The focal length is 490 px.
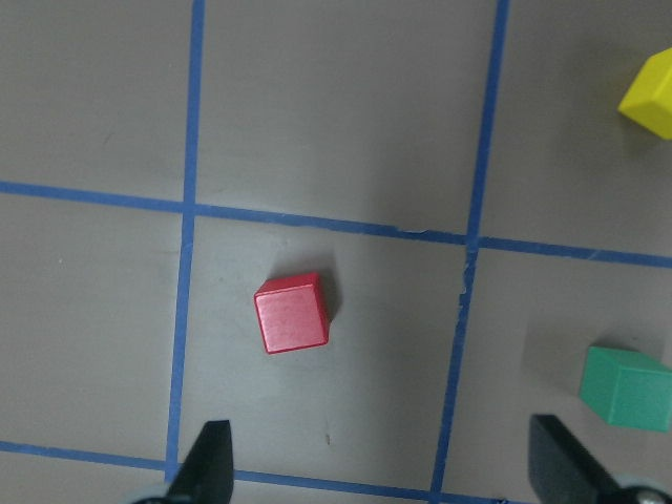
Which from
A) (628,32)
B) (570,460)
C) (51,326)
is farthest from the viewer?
(51,326)

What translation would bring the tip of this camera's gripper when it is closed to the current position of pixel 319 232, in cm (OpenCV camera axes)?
(-2.8, -7.5, 24.6)

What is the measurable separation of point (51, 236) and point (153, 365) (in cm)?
13.8

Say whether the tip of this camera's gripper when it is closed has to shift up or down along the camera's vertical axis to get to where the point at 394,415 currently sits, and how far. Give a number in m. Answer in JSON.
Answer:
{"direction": "down", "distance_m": 0.086}

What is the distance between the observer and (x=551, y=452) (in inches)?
5.13

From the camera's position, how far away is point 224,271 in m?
0.413

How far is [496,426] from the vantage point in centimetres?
43.6

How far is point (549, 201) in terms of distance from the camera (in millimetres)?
402

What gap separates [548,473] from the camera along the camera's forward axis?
0.434 feet

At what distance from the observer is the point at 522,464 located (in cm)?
44.4

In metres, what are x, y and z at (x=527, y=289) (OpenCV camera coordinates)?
(0.160, 0.030, 0.412)

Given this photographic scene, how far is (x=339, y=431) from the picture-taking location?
437 mm

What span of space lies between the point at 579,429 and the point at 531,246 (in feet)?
0.576

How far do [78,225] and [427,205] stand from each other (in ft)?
0.954

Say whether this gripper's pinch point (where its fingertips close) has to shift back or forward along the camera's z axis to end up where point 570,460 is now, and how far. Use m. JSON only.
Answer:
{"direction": "back", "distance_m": 0.040}

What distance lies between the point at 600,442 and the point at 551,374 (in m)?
0.082

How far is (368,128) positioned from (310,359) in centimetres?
20.1

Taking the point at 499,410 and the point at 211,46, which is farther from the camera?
the point at 499,410

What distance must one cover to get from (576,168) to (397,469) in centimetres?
30.5

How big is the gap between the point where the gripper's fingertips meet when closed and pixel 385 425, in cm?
29.3

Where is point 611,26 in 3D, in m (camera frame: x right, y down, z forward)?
(0.213, -0.177, 0.378)

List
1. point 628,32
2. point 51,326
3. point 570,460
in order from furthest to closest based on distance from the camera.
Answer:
point 51,326 → point 628,32 → point 570,460

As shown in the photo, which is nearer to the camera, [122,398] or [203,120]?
[203,120]

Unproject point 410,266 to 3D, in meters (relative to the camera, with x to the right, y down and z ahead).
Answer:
(0.060, 0.010, 0.409)

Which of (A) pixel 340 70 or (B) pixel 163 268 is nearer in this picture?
(A) pixel 340 70

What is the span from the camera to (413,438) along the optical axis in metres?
0.438

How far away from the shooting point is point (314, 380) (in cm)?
42.6
